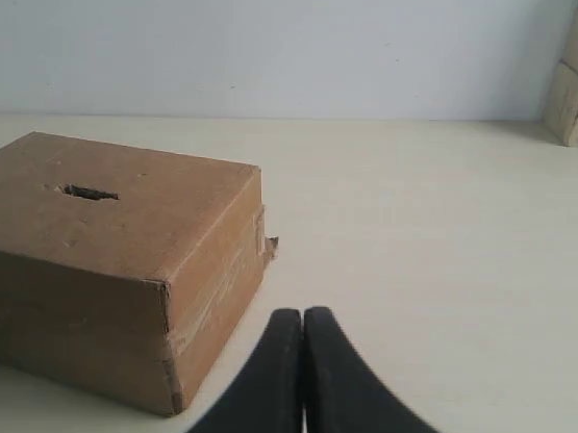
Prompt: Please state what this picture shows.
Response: The picture shows a brown cardboard box on a pale surface in front of a light wall, with a dark gripper at the bottom of the view.

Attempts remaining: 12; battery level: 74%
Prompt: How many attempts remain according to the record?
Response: 12 attempts

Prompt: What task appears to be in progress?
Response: The gripper may be approaching the cardboard box, but the exact task is not clear.

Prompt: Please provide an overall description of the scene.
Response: A closed brown cardboard box with a dark slot in its top rests on the left side of a pale, flat surface. A light-coloured wall is behind the surface, and part of a beige object is visible at the right edge. The dark tip of a gripper extends into view from the bottom.

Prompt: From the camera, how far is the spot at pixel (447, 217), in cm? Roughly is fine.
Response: 49 centimeters.

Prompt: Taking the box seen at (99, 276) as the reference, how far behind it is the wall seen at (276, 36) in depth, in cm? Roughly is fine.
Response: 37 centimeters.

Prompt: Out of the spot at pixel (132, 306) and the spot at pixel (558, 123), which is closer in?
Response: The spot at pixel (132, 306).

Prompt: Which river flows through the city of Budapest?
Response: The Danube

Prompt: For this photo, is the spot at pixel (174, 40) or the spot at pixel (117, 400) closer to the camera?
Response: The spot at pixel (117, 400).

